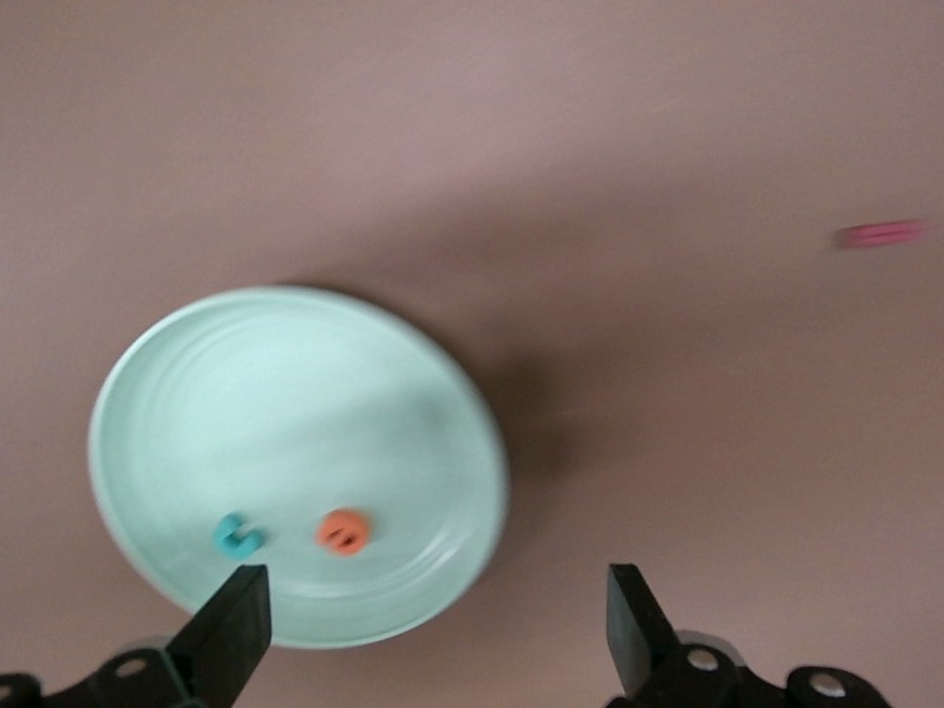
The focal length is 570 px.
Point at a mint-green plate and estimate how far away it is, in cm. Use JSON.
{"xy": [276, 406], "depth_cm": 28.2}
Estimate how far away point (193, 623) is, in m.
0.12
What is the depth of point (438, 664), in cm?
34.1
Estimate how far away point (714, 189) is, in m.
0.25
